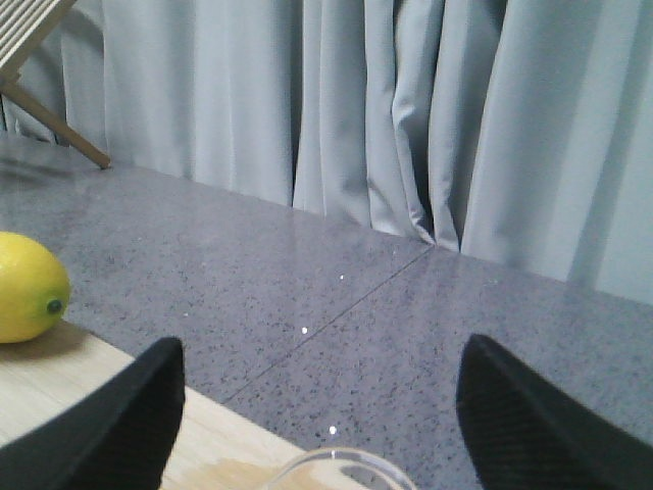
I need the approach-axis distance from the fingertips to the yellow lemon at (27, 285).
1) 271 mm 2) 155 mm 3) 89 mm
2) 155 mm
How far across, left or right, is the yellow lemon at (27, 285) from the jaws?
1) 166 mm left 2) 166 mm right
1) 166 mm left
